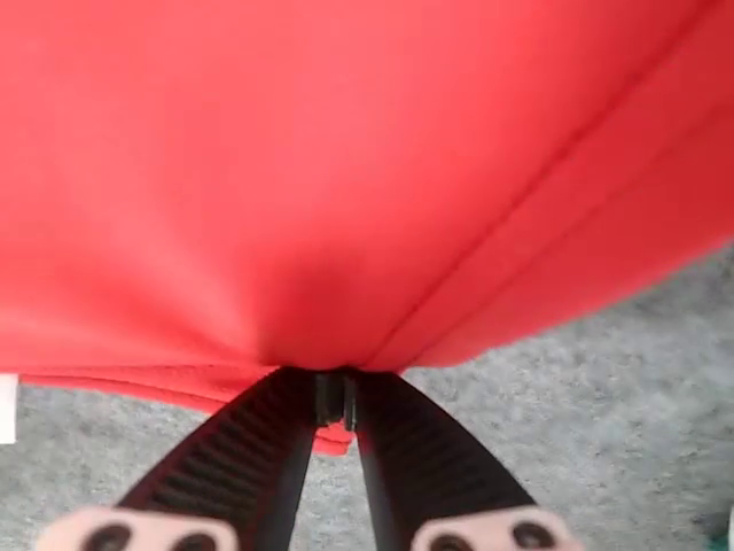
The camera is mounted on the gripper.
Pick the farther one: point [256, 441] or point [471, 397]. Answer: Point [471, 397].
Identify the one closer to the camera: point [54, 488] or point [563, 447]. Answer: Point [563, 447].
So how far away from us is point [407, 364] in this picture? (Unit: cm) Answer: ~12.1 centimetres.
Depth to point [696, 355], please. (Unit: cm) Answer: ~12.0 centimetres.
